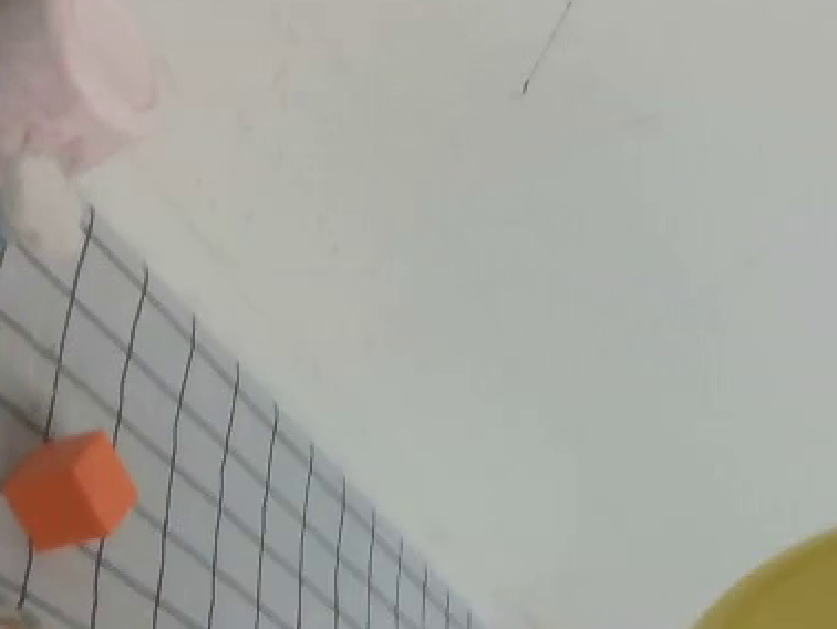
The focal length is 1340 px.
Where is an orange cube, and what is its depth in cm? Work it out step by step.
Position in the image: (69, 495)
Edges: (20, 520), (123, 464)
Apparent span = √((123 − 20)² + (520 − 464)²) = 117 px
Physical span ≈ 4.7 cm
Distance = focal length × physical span / apparent span = 1340 × 4.7 / 117 = 53.8 cm
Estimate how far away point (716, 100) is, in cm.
63.2
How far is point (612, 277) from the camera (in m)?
0.73
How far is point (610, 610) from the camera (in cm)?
106.6
